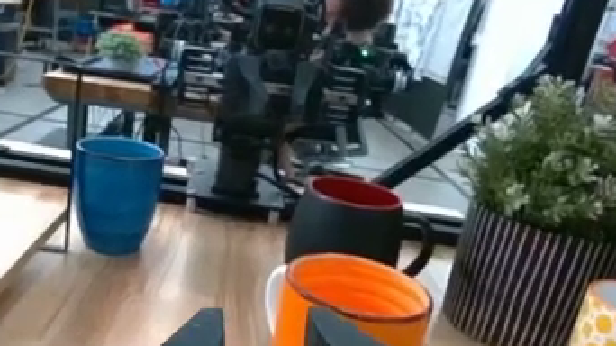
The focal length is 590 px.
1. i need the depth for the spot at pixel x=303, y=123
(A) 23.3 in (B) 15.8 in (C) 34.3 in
A
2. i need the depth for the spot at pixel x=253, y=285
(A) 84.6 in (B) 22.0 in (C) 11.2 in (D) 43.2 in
B
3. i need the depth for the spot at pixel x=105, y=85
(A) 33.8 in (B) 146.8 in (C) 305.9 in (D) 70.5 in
D
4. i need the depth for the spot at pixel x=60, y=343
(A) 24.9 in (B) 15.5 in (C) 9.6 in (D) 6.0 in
B
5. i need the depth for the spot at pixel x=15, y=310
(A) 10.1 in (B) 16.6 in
B
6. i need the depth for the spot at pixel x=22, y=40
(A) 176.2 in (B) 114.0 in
A
